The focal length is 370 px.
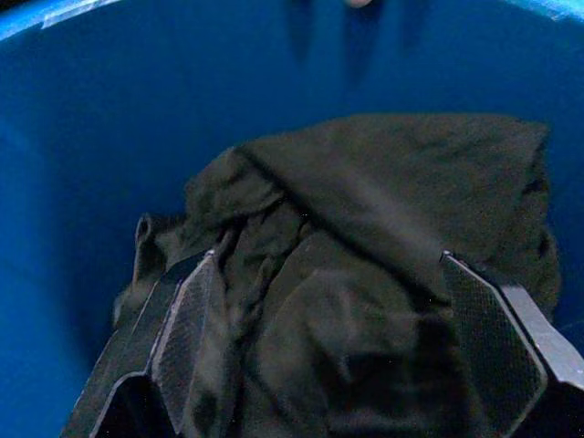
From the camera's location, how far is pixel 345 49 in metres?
0.214

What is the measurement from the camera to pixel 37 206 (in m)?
0.173

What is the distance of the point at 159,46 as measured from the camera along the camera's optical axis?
0.605 feet

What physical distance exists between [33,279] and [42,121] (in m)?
0.072

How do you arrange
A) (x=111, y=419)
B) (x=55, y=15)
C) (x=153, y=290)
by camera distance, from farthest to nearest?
(x=55, y=15), (x=153, y=290), (x=111, y=419)

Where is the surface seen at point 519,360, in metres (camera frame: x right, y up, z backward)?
(0.042, -0.027, -0.068)

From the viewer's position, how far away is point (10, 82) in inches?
6.15

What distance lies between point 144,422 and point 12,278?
13.3cm

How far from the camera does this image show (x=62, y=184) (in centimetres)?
18.3

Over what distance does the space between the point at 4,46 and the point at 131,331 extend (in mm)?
151

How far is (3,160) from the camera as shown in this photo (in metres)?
0.159

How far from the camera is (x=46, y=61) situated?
0.531 ft

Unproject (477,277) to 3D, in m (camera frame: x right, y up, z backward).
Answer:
(0.043, -0.015, -0.086)

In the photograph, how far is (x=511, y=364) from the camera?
7.0 centimetres

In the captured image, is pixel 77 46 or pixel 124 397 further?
pixel 77 46

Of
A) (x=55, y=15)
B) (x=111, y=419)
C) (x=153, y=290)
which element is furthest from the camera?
(x=55, y=15)

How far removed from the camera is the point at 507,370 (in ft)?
0.234

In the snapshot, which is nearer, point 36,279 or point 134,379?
point 134,379

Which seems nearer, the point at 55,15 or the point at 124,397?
the point at 124,397

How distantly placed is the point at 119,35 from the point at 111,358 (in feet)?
0.525

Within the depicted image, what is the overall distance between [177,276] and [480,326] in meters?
0.069

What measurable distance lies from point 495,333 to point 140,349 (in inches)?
2.75

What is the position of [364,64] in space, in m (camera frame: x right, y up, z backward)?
(0.042, 0.089, -0.218)
